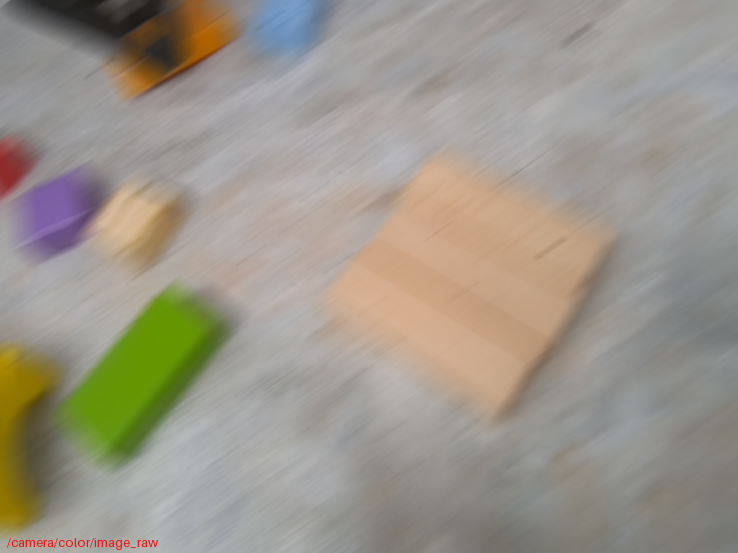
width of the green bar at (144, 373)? 33 millimeters.
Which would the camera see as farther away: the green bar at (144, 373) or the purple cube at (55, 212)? The purple cube.
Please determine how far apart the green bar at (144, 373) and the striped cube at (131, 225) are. 67 millimeters.
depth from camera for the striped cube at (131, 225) 249 millimeters.
